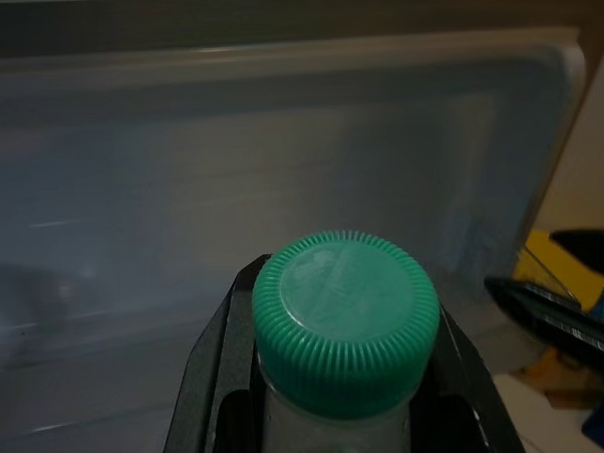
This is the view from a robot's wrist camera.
depth of point x=270, y=391
No need to be exact.
Answer:
70 mm
What's the spatial distance between point x=270, y=391 and point x=348, y=324? No need to be exact.
Answer:
20 mm
how far is it point x=392, y=273 to point x=273, y=314
No need to be exact.
Answer:
22 mm
Estimate how far point x=335, y=390 lies from point x=247, y=302 in the physical scene. No need to be exact.
Answer:
26 mm
Can you tell how far point x=273, y=314 is from the camera? No need to be exact.
Answer:
64 mm
